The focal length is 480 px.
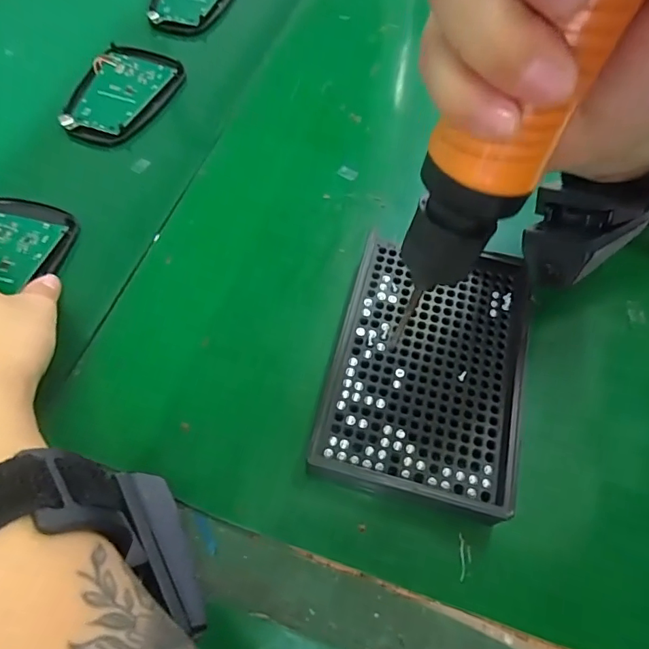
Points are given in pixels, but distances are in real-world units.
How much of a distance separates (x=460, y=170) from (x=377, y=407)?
0.126 meters

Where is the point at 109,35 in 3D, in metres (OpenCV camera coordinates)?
(-0.395, -0.533, 0.884)

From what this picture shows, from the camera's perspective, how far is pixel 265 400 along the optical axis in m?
0.246

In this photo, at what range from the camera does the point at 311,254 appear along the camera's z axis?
29.0cm

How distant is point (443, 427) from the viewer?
0.739 ft

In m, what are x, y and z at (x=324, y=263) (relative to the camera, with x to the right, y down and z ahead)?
(0.000, -0.036, 0.287)

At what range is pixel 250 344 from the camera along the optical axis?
25.7 cm

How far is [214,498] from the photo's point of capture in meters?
0.220

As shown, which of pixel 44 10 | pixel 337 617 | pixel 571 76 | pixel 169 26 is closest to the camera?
pixel 571 76

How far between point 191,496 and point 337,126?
0.266 meters

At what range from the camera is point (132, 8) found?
0.866 meters

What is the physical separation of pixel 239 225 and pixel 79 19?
816 millimetres

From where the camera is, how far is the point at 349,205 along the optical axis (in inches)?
12.03

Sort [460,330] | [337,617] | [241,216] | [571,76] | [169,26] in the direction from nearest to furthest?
[571,76] → [337,617] → [460,330] → [241,216] → [169,26]

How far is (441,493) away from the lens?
0.692 feet

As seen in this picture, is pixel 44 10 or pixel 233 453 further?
pixel 44 10

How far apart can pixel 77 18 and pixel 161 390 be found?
35.26 inches

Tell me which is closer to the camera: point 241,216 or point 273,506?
point 273,506

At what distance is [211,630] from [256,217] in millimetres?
221

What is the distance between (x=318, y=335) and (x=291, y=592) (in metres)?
0.126

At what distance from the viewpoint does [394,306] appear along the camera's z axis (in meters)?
0.256

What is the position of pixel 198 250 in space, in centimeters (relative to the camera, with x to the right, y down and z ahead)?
(-7.6, -4.5, 28.6)

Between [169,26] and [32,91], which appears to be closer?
[169,26]
